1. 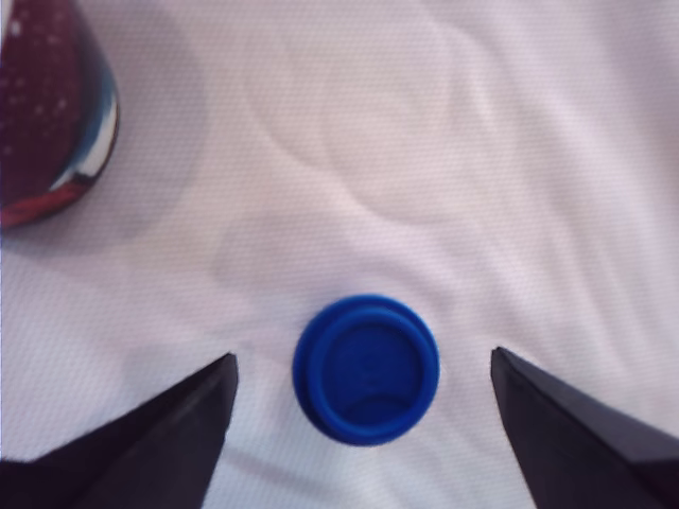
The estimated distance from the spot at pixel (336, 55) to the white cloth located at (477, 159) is 0.064 metres.
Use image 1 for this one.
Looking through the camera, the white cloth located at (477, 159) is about 0.182 metres away.
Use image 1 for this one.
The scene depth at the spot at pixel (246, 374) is 0.167 metres.
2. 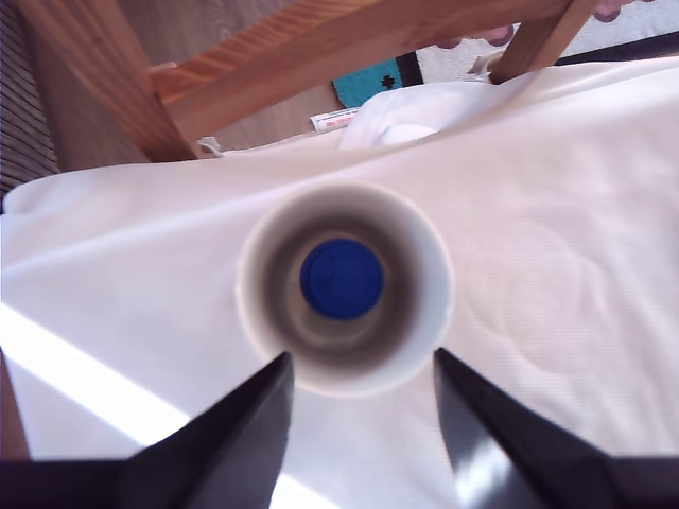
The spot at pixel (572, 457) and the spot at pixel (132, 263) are 0.236 metres apart.
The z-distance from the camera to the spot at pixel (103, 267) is 0.256 metres.
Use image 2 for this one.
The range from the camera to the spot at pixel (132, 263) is 0.257 metres.
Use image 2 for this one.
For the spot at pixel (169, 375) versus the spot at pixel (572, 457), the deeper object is the spot at pixel (169, 375).
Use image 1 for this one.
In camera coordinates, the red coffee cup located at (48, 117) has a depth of 0.098 metres.
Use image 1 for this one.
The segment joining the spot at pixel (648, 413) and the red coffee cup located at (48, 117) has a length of 0.233 metres.
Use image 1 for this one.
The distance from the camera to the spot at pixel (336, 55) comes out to 0.169 metres.
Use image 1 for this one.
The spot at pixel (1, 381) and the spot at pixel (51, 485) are 0.110 metres apart.
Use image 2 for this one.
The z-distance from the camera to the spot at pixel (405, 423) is 0.269 metres.
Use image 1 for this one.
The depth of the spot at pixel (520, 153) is 0.185 metres.
